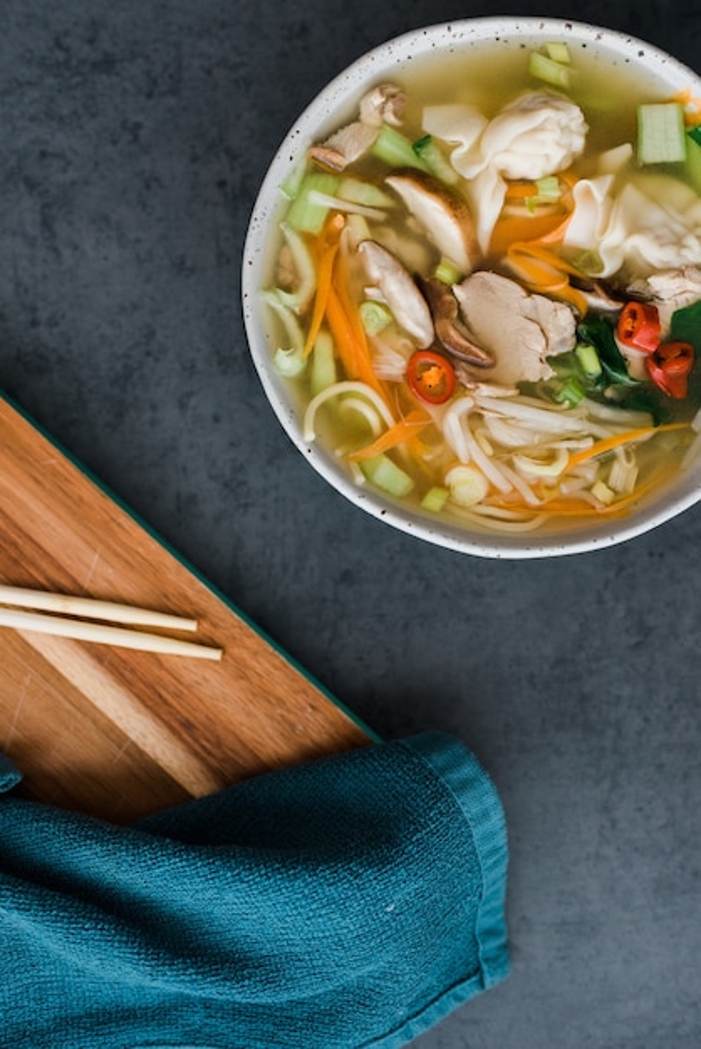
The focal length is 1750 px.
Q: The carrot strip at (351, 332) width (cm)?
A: 1 cm.
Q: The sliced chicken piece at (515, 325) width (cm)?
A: 3 cm.
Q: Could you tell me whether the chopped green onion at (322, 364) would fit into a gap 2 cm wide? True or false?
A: True.
